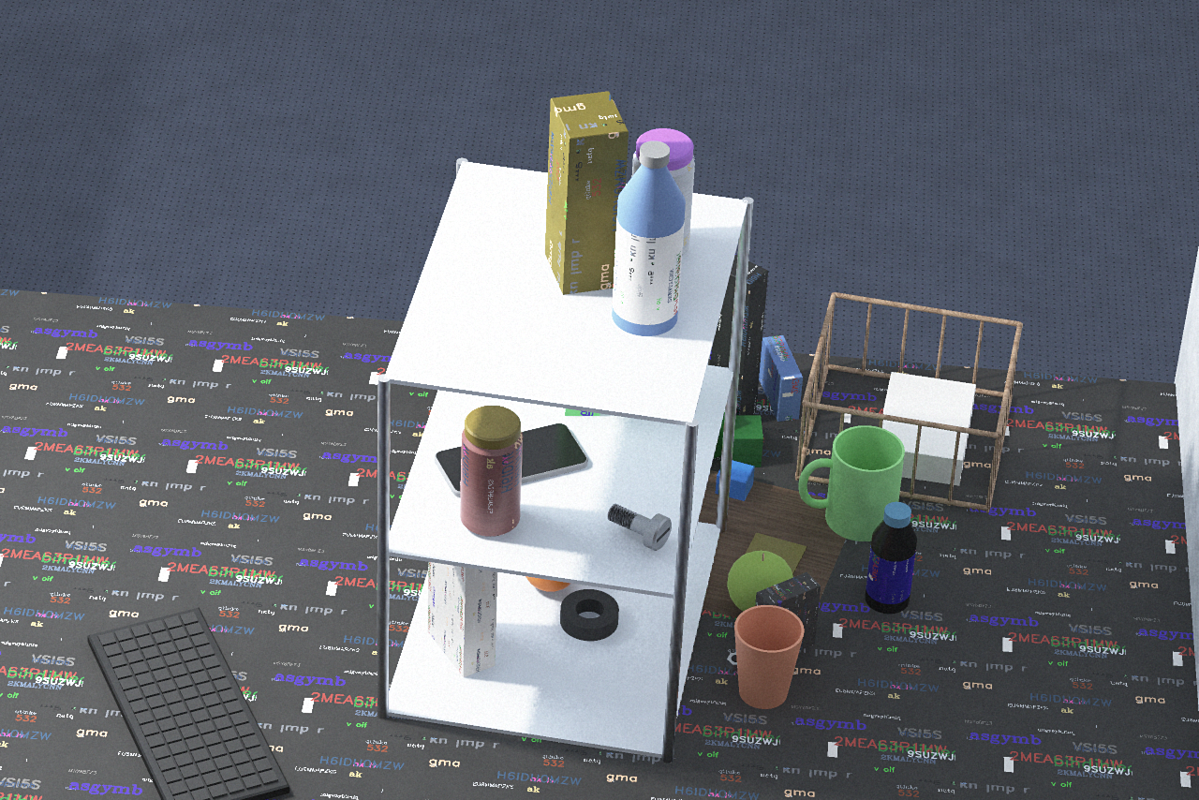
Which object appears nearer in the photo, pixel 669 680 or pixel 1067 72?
pixel 669 680

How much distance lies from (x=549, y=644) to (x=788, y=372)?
1.682 ft

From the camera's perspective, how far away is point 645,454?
13.001 ft

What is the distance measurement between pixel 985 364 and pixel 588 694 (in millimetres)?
1901

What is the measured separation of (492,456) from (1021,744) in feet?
2.254

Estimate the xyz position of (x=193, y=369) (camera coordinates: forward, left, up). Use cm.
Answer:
(442.6, 49.4, 3.7)

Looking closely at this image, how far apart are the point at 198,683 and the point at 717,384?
26.12 inches

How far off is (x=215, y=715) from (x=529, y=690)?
13.60 inches

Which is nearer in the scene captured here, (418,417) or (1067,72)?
(418,417)

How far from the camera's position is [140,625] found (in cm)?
404.4

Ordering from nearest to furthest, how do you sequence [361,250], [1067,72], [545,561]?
[545,561], [361,250], [1067,72]

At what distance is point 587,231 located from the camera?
375.0cm

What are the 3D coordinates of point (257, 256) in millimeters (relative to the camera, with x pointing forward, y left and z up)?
(5902, 555, 233)

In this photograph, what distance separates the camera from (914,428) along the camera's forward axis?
14.205ft

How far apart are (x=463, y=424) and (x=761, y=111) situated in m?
2.391

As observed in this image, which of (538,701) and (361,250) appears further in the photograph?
(361,250)

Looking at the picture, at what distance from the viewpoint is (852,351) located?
5771mm

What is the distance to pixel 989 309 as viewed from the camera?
5.871 m

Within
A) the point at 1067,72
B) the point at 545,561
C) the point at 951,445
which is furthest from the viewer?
the point at 1067,72

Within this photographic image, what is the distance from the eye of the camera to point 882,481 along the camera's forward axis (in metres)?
4.175

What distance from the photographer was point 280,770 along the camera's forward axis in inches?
152.86

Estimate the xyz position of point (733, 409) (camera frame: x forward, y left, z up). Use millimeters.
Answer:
(4116, -152, -11)

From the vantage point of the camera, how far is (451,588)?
3.969 meters
